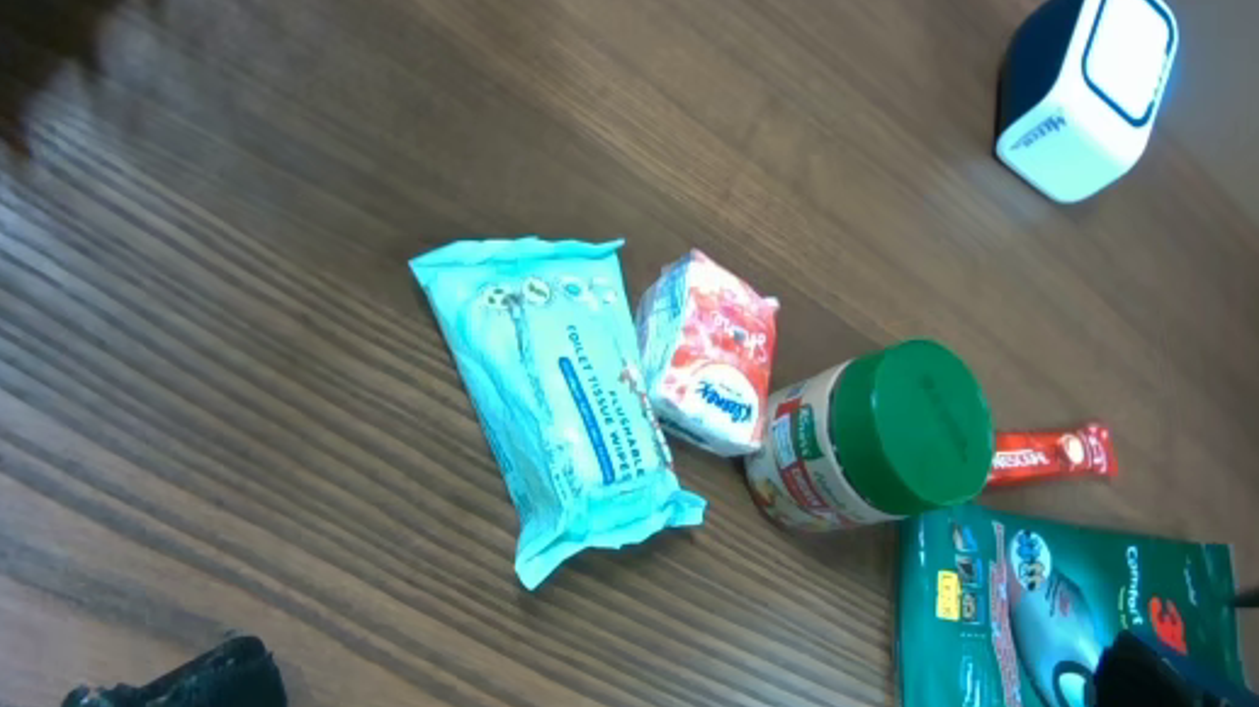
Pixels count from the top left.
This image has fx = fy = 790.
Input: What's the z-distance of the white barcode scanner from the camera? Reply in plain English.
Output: It's 48.5 centimeters away.
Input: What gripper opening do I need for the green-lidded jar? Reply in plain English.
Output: Roughly 6.1 centimeters.
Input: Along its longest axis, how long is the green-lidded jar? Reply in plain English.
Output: 10.1 centimeters end to end.
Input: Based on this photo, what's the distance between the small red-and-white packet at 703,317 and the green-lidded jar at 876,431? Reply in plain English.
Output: Best guess: 8.3 centimeters.
